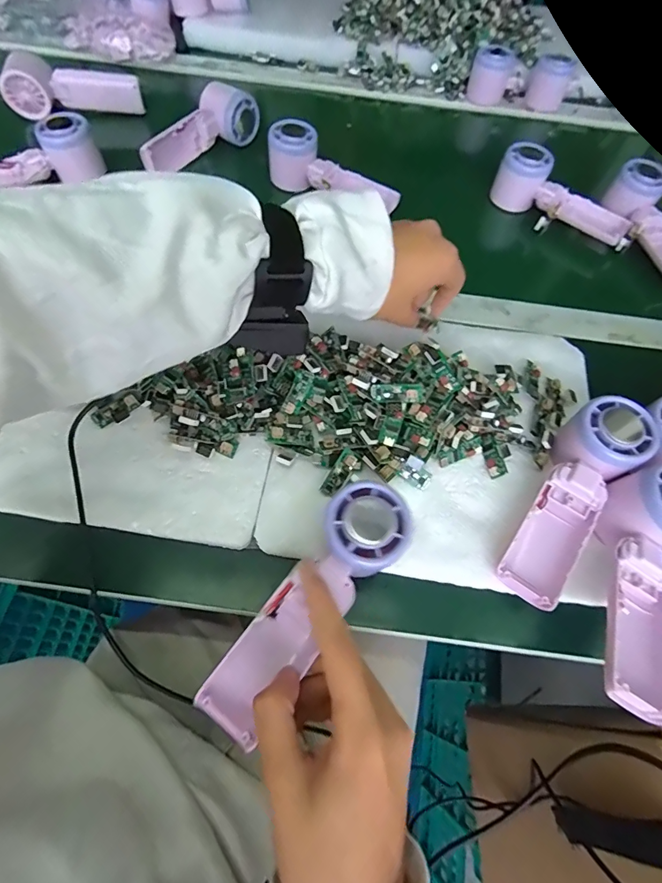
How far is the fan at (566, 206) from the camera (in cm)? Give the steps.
Edges: (499, 166), (628, 241)
True span ≈ 17.3 cm
Span in the image = √((628 − 499)² + (241 − 166)²) = 149 px
Focal length ≈ 430 px
Depth = focal length × true span / span in the image = 430 × 17.3 / 149 = 49.9 cm
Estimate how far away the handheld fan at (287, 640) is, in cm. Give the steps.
Edges: (393, 491), (216, 723)
True span ≈ 18.0 cm
Span in the image = √((393 − 216)² + (723 − 491)²) = 292 px
Depth = focal length × true span / span in the image = 430 × 18.0 / 292 = 26.5 cm
